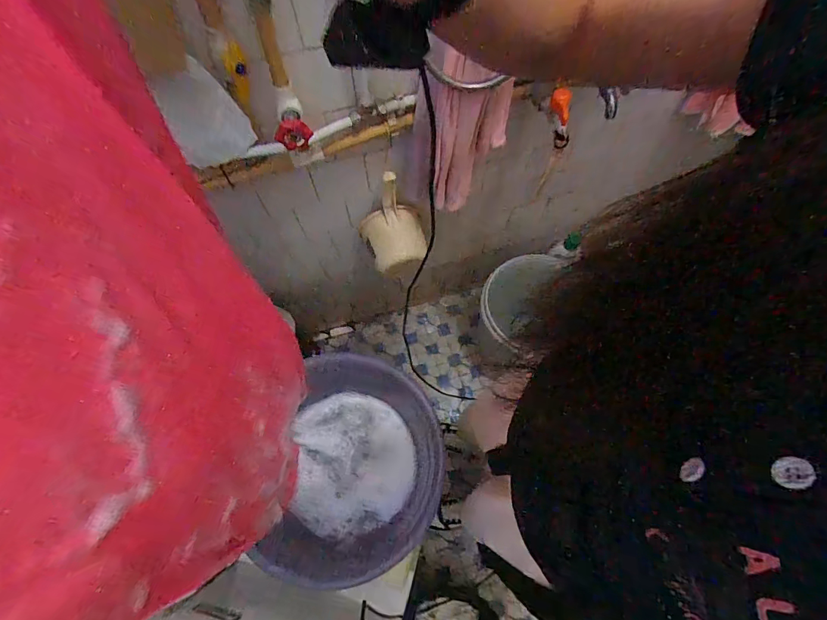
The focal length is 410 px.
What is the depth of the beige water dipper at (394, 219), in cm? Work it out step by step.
Opposite edges: (383, 174), (422, 259)
Actual size: about 20.6 cm
Size in the image = sqrt((422 - 383)^2 + (259 - 174)^2) = 94 px
Depth = focal length * actual size / size in the image = 410 * 20.6 / 94 = 89.9 cm
